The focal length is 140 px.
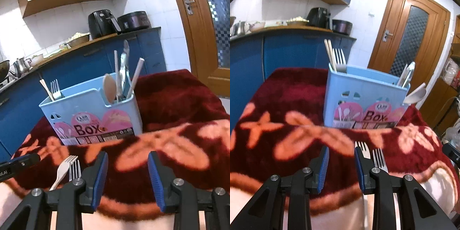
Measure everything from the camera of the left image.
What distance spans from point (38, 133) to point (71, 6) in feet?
4.451

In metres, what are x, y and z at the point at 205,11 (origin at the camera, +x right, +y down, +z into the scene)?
(0.770, -0.941, 0.815)

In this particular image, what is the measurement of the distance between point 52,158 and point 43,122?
23.2 centimetres

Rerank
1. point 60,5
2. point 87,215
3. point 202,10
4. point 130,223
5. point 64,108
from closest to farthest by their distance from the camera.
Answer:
1. point 130,223
2. point 87,215
3. point 64,108
4. point 202,10
5. point 60,5

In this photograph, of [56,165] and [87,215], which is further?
[56,165]

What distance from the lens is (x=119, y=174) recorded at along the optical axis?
0.194m

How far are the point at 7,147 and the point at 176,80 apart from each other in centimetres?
83.3

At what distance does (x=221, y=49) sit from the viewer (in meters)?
0.938

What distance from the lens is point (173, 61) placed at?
1.379 metres

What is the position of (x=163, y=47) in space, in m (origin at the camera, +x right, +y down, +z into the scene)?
(0.513, -0.742, 1.365)

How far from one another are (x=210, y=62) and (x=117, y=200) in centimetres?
144.3

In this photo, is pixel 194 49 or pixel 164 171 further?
pixel 194 49

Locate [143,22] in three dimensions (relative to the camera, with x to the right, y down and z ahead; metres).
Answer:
(0.262, -0.912, 1.173)

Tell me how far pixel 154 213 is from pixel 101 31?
126.7 cm

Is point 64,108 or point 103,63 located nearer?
point 64,108

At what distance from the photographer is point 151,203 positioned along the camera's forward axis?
14.1 cm

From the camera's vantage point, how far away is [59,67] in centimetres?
72.8

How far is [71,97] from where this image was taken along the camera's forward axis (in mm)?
235

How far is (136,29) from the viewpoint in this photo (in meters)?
1.198

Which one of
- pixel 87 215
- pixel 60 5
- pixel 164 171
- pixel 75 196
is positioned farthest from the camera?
pixel 60 5

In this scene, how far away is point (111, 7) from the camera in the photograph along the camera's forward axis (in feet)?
4.561

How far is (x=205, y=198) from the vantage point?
0.061 meters

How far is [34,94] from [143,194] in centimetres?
71.7
